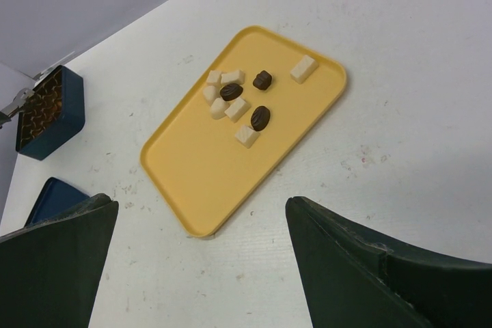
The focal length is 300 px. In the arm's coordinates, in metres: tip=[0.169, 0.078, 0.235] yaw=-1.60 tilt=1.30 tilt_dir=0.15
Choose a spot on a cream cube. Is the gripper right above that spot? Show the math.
Cream cube: at (305, 67)
Where the gripper would land: (313, 245)
Offset right in the picture: about 0.022 m (as if seen from straight overhead; perspective puts the point's pixel left of the landing spot)
Offset up in the picture: about 0.231 m
Picture right, in the arm's axes = (cos(yaw), sin(yaw)) = (cos(-1.60), sin(-1.60)) = (-0.029, -1.000)
Picture up, in the arm's axes = (-sin(yaw), cos(yaw)) = (1.000, -0.029)
Move = offset right * picture right + offset up * picture up = 0.022 * (-0.029, -1.000) + 0.231 * (1.000, -0.029) = (0.230, -0.029) m
Goal = tip + move = (0.169, 0.078) + (0.230, -0.029) = (0.399, 0.049) m
Distance to move = sqrt(0.230^2 + (-0.029)^2) = 0.232 m
Lined up (within 0.02 m)? 0.232 >= 0.02, so no
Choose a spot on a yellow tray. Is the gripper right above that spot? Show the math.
Yellow tray: at (206, 172)
Where the gripper would land: (313, 245)
Offset right in the picture: about -0.143 m
Offset up in the picture: about 0.117 m
Picture right, in the arm's axes = (cos(yaw), sin(yaw)) = (cos(-1.60), sin(-1.60)) = (-0.029, -1.000)
Picture up, in the arm's axes = (-sin(yaw), cos(yaw)) = (1.000, -0.029)
Move = offset right * picture right + offset up * picture up = -0.143 * (-0.029, -1.000) + 0.117 * (1.000, -0.029) = (0.121, 0.140) m
Goal = tip + move = (0.169, 0.078) + (0.121, 0.140) = (0.290, 0.218) m
Distance to move = sqrt(0.121^2 + 0.140^2) = 0.185 m
Lined up (within 0.02 m)? 0.185 >= 0.02, so no
